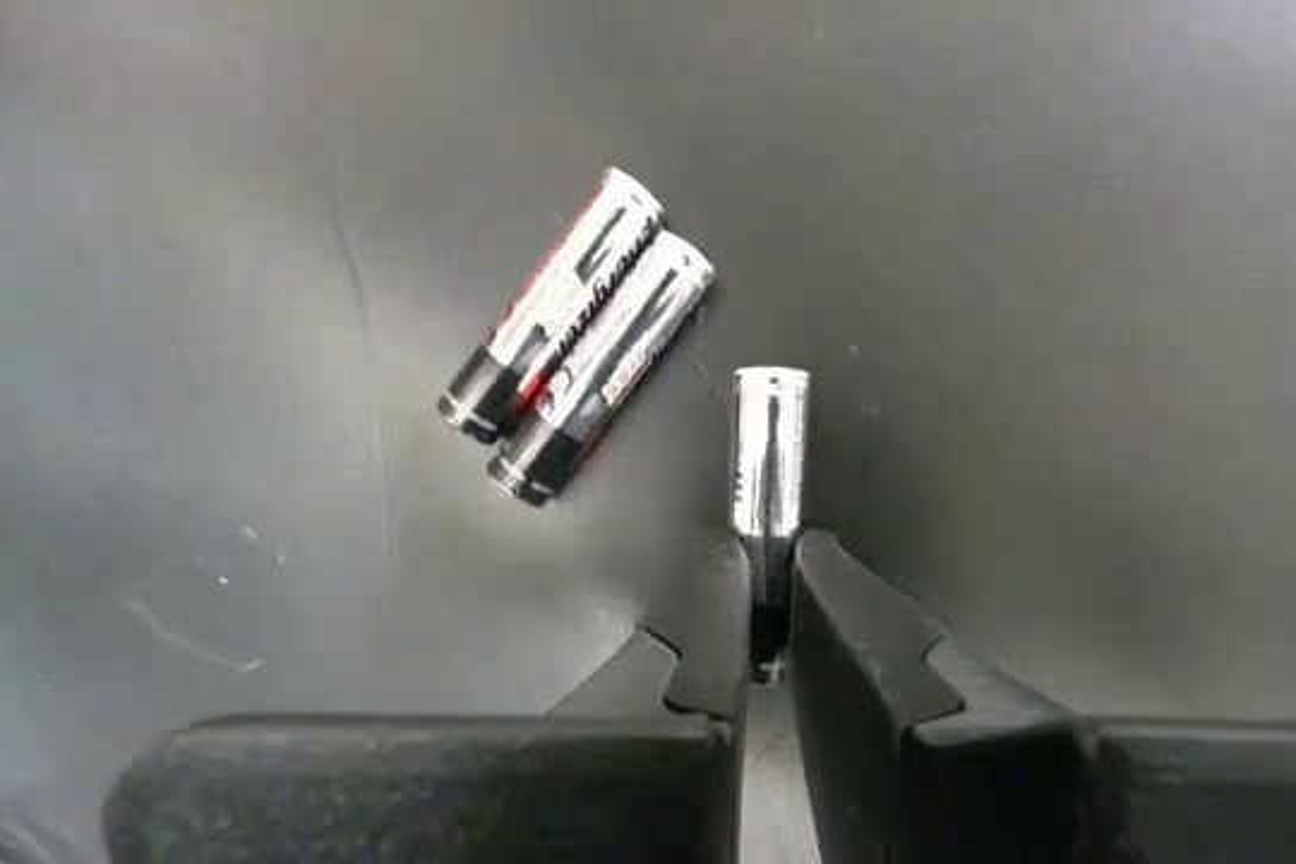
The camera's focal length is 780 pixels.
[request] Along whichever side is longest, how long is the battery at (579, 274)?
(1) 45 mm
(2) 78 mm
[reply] 1
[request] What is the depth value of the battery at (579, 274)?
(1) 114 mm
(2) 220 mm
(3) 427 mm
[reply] 1
